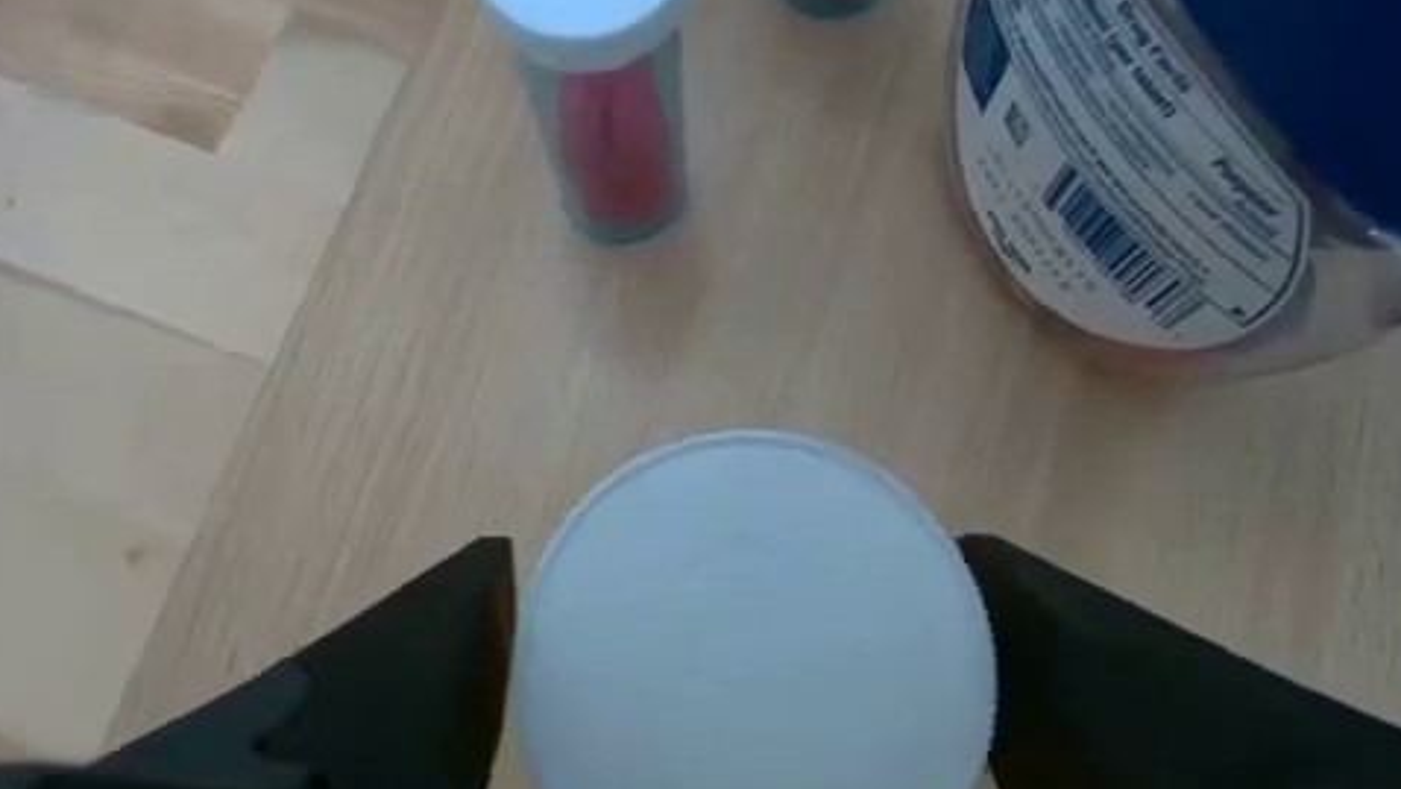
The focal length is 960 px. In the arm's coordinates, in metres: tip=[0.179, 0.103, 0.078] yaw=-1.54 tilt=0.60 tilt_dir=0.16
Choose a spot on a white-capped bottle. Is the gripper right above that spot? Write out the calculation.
White-capped bottle: pixel (757, 676)
Spot straight below the gripper: (744, 577)
Gap right in the image ≈ 0.002 m
Gap up in the image ≈ -0.010 m
Image right, in the arm's axes = (cos(yaw), sin(yaw)) = (cos(-1.54), sin(-1.54)) = (0.031, -1.000)
Image up, in the arm's axes = (-sin(yaw), cos(yaw)) = (1.000, 0.031)
Move = gap right * image right + gap up * image up = 0.002 * (0.031, -1.000) + (-0.010) * (1.000, 0.031) = (-0.010, -0.002) m
Goal = tip + move = (0.179, 0.103) + (-0.010, -0.002) = (0.169, 0.101) m
Length of the move = sqrt((-0.010)^2 + (-0.002)^2) = 0.010 m
Lined up (within 0.02 m)? 0.010 < 0.02, so yes
